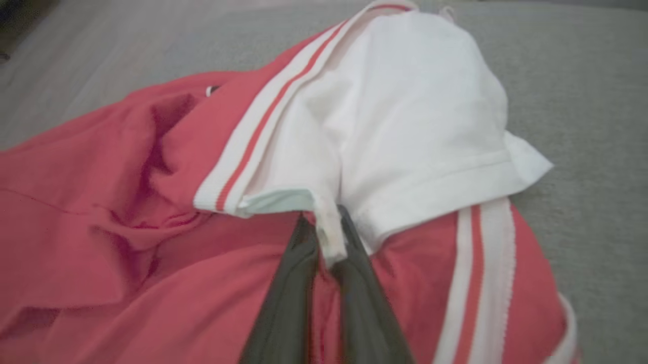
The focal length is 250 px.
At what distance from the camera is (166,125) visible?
0.147 meters

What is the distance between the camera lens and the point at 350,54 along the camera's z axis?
0.137 meters

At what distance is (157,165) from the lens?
13.6cm

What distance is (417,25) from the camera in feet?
0.436

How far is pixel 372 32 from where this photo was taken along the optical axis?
0.460 feet

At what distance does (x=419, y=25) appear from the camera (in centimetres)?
13.2

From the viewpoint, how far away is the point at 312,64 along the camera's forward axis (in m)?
0.130
